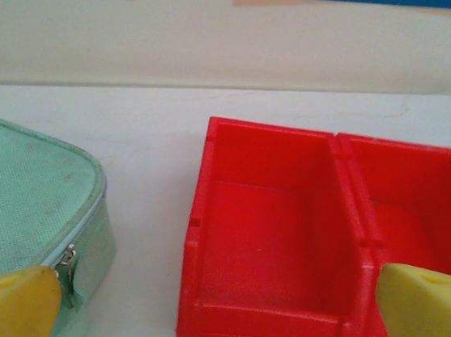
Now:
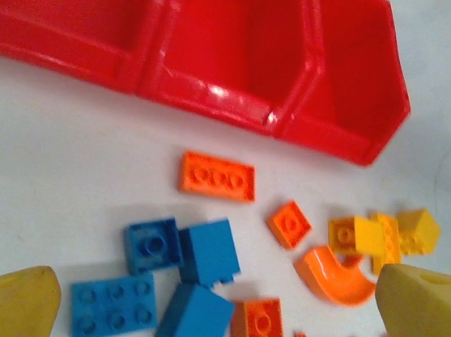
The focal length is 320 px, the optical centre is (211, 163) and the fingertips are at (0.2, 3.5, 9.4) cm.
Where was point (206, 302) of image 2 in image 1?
out of view
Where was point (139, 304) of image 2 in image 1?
out of view
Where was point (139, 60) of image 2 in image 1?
[359, 326]
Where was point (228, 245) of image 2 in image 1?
out of view
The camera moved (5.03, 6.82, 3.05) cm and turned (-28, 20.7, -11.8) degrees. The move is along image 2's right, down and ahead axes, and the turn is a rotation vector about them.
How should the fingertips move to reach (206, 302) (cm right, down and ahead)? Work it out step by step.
Same point in image 1: out of view, so can't triangulate
Depth: about 19.9 cm
Right of the camera = (x - centre x) * depth / focal length = (206 - 211) * 19.9 / 320 = -0.3 cm
Down from the camera = (y - centre y) * depth / focal length = (302 - 163) * 19.9 / 320 = 8.6 cm
From the fingertips = (right, down, depth) - fingertips = (-0.3, 8.6, 19.9) - (0.2, 3.5, 9.4) = (-0.5, 5.1, 10.5) cm
If I closed now, would that point be between the fingertips? no
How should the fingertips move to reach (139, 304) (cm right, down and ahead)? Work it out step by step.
Same point in image 1: out of view, so can't triangulate
Depth: about 19.2 cm
Right of the camera = (x - centre x) * depth / focal length = (139 - 211) * 19.2 / 320 = -4.3 cm
Down from the camera = (y - centre y) * depth / focal length = (304 - 163) * 19.2 / 320 = 8.5 cm
From the fingertips = (right, down, depth) - fingertips = (-4.3, 8.5, 19.2) - (0.2, 3.5, 9.4) = (-4.5, 5.0, 9.8) cm
If I closed now, would that point be between the fingertips? no
